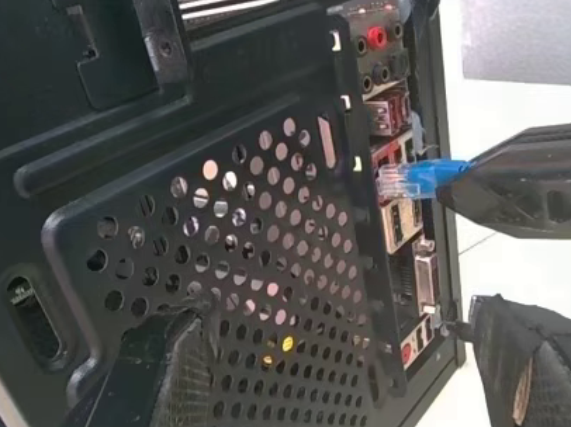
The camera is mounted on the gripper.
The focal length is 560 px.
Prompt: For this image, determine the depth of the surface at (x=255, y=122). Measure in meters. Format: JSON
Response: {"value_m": 0.149}

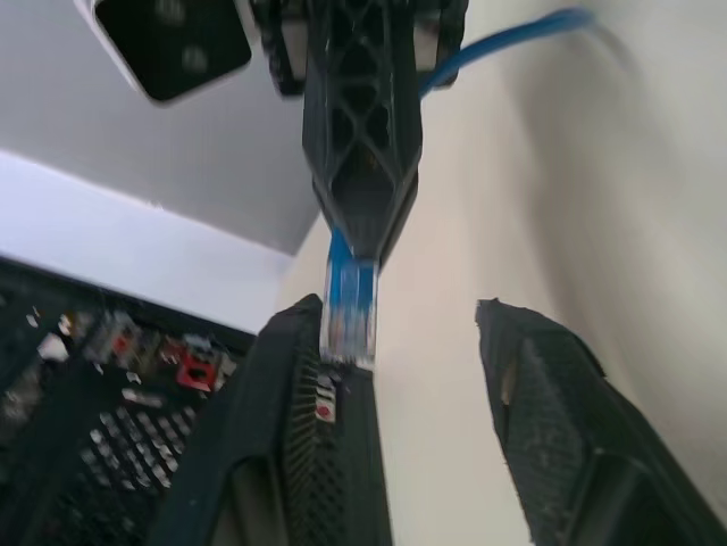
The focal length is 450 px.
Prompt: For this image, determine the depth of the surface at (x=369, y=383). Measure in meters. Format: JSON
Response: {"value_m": 0.317}

